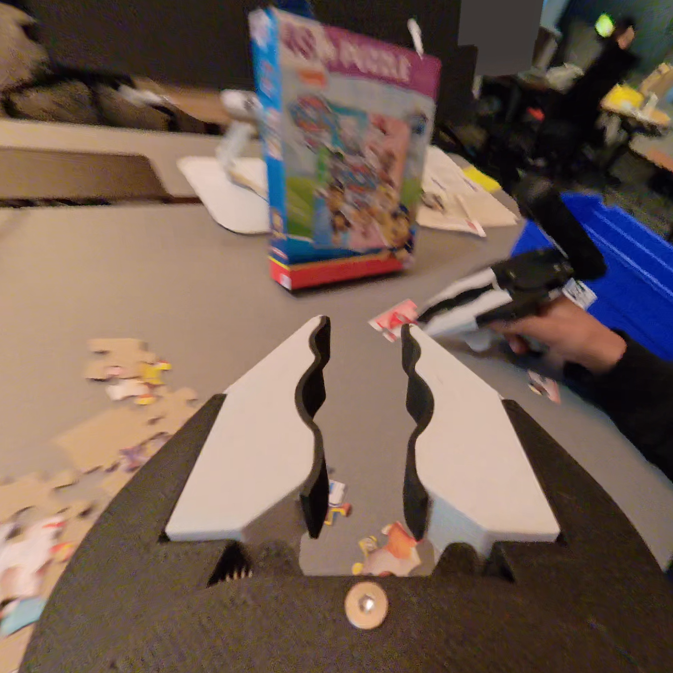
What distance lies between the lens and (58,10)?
0.28 meters

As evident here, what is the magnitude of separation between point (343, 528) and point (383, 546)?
0.03 metres

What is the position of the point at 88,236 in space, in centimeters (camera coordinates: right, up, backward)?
(-23.6, 9.4, -38.7)

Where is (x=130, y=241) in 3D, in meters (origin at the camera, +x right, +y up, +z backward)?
(-0.203, 0.093, -0.398)

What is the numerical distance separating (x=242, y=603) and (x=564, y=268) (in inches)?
14.95

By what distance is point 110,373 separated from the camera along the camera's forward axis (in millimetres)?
292

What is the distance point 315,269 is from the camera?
392 millimetres

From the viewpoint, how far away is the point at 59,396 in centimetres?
27.3

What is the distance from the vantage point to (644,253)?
57.3 centimetres

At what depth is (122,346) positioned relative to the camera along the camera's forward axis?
0.31 metres

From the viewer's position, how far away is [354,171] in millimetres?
370

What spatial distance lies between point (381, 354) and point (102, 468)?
0.25 m

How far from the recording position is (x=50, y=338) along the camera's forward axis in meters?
0.30

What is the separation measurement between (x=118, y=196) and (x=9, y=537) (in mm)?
357

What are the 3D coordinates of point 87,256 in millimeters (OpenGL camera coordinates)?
(-227, 72, -369)

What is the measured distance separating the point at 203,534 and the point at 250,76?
1.277 ft

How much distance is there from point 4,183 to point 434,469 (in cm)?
51.5

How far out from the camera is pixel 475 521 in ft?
0.20
